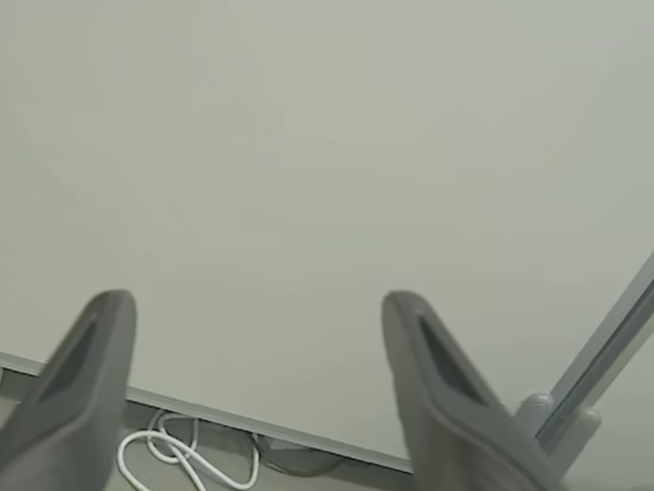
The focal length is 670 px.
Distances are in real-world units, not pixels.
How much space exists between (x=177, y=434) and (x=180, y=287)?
24.6cm

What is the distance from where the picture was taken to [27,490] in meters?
0.07

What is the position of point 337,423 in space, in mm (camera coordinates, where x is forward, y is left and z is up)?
(877, -14, -236)

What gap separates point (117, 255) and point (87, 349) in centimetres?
66.8

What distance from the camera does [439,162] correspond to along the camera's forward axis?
0.73 meters

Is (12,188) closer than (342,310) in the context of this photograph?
Yes

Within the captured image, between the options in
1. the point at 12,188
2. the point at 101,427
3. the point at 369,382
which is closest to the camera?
the point at 101,427

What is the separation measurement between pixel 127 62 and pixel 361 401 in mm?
506

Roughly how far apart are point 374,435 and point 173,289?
0.35 m

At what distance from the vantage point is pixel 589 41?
27.41 inches

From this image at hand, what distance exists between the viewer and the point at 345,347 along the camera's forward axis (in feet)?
2.70

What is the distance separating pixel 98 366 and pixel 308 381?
770 mm

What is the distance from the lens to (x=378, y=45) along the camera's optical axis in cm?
66.8

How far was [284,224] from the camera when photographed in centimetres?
73.9

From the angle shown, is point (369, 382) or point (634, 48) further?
point (369, 382)

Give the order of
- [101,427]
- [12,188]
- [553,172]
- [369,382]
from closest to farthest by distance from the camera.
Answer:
[101,427], [12,188], [553,172], [369,382]

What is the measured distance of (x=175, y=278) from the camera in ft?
2.46

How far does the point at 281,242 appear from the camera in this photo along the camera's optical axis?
2.454ft

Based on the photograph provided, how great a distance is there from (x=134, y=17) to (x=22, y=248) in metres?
0.28

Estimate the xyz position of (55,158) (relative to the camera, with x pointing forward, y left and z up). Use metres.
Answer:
(0.670, 0.279, 0.090)

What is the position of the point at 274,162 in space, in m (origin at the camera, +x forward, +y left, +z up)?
(0.705, 0.055, 0.087)

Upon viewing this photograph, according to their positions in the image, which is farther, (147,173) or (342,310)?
(342,310)

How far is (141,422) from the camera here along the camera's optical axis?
87.1cm
